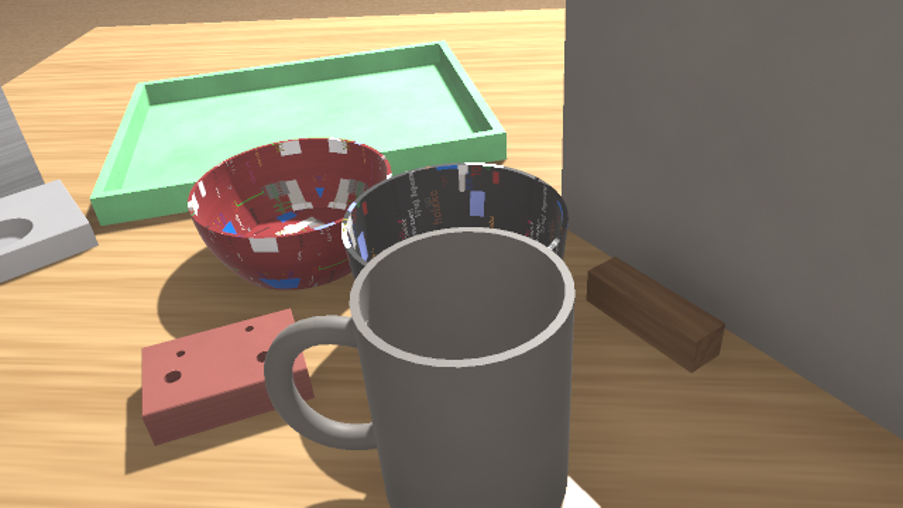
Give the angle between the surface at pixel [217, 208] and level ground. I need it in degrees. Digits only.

74

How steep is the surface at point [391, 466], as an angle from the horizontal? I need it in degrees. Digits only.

89

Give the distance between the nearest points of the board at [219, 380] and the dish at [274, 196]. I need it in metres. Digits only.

0.028

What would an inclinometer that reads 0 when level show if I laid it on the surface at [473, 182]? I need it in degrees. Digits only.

86

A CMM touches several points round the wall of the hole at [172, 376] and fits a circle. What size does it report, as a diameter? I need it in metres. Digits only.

0.008

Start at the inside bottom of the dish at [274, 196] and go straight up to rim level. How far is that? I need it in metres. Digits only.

0.041

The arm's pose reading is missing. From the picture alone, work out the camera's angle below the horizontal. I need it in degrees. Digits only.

35

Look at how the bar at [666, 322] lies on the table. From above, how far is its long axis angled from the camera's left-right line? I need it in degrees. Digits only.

55

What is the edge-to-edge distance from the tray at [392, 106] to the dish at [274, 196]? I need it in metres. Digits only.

0.014

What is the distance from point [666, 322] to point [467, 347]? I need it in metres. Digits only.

0.094

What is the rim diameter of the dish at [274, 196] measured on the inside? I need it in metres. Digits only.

0.108

